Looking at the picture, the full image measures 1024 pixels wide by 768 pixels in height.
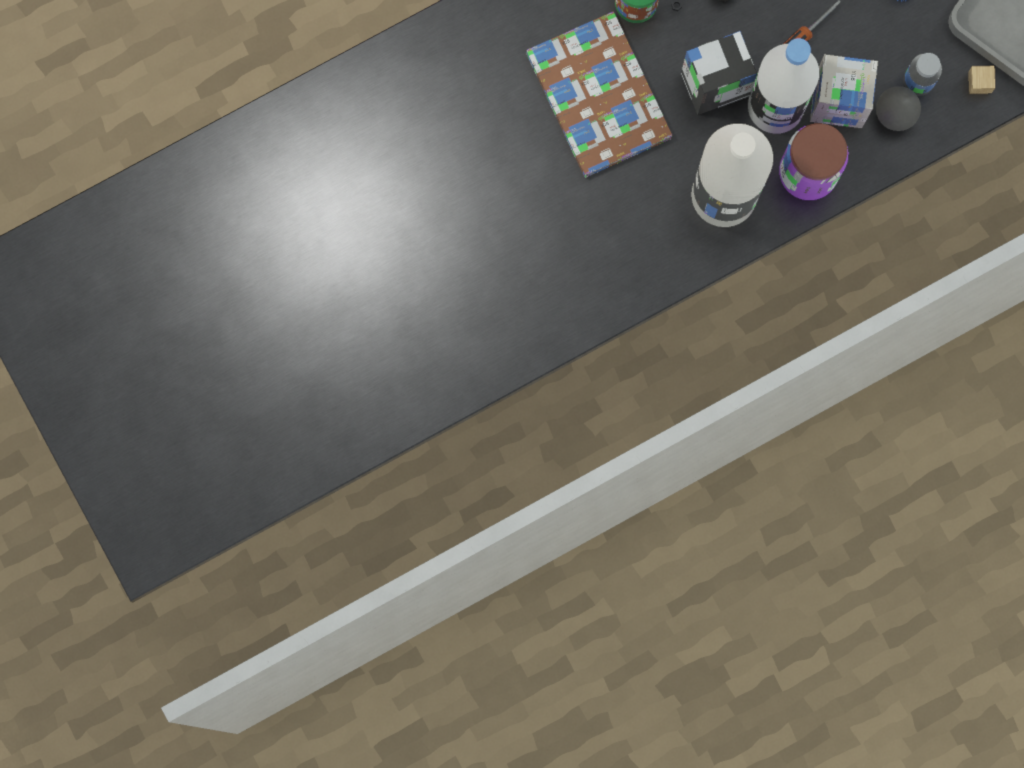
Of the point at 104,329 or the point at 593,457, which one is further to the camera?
the point at 593,457

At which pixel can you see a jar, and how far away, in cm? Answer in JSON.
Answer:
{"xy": [813, 161], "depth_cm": 376.1}

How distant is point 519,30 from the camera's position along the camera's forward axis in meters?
3.919

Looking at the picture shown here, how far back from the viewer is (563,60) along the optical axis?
389.3 cm

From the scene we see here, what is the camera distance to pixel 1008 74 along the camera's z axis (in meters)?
3.911

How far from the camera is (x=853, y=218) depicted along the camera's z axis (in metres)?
4.619

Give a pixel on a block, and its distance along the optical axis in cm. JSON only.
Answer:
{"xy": [981, 79], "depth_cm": 388.1}

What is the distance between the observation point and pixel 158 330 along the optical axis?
3.862 meters

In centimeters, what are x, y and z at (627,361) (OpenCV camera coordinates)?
(18.3, -3.6, 458.6)

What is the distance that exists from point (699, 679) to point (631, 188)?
3.175 feet

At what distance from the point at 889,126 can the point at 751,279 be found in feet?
2.527

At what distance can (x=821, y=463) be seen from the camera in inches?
179.74

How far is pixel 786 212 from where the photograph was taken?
388.6 centimetres

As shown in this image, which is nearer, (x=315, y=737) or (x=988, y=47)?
(x=988, y=47)

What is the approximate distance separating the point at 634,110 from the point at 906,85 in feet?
1.209

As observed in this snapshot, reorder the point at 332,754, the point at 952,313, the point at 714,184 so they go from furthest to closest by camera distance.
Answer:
the point at 332,754 → the point at 952,313 → the point at 714,184

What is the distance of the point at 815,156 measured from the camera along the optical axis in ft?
12.342

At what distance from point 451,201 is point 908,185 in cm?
103.1

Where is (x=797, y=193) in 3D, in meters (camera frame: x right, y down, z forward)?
(0.380, -0.254, 3.860)
